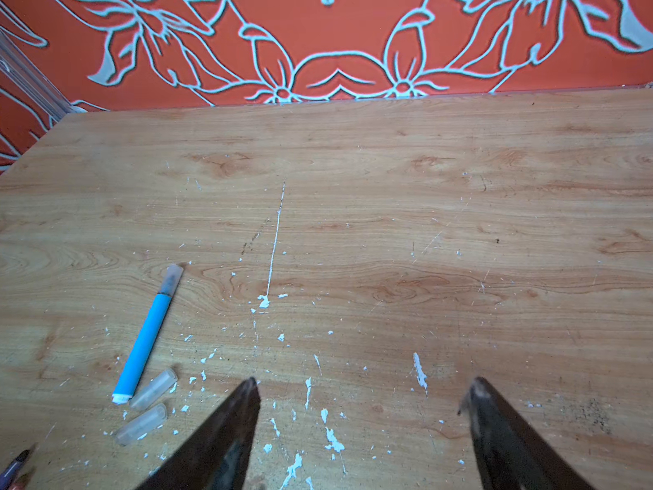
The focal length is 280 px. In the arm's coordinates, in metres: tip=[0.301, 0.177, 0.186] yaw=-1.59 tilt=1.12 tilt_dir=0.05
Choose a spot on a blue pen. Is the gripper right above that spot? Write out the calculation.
Blue pen: pixel (137, 361)
Spot straight below the gripper: (391, 430)
Gap right in the picture ≈ -0.245 m
Gap up in the picture ≈ 0.057 m
Picture right, in the arm's axes = (cos(yaw), sin(yaw)) = (cos(-1.59), sin(-1.59)) = (-0.019, -1.000)
Picture up, in the arm's axes = (-sin(yaw), cos(yaw)) = (1.000, -0.019)
Move = gap right × picture right + gap up × picture up = -0.245 × (-0.019, -1.000) + 0.057 × (1.000, -0.019) = (0.062, 0.244) m
Goal = tip + move = (0.301, 0.177) + (0.062, 0.244) = (0.363, 0.421) m
Length of the move = √(0.062² + 0.244²) = 0.252 m
Lined up (within 0.02 m)? 0.252 ≥ 0.02, so no
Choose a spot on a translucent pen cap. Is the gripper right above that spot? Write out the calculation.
Translucent pen cap: pixel (161, 383)
Spot straight below the gripper: (391, 430)
Gap right in the picture ≈ -0.214 m
Gap up in the picture ≈ 0.038 m
Picture right, in the arm's axes = (cos(yaw), sin(yaw)) = (cos(-1.59), sin(-1.59)) = (-0.019, -1.000)
Picture up, in the arm's axes = (-sin(yaw), cos(yaw)) = (1.000, -0.019)
Move = gap right × picture right + gap up × picture up = -0.214 × (-0.019, -1.000) + 0.038 × (1.000, -0.019) = (0.042, 0.213) m
Goal = tip + move = (0.301, 0.177) + (0.042, 0.213) = (0.343, 0.390) m
Length of the move = √(0.042² + 0.213²) = 0.217 m
Lined up (within 0.02 m)? 0.217 ≥ 0.02, so no
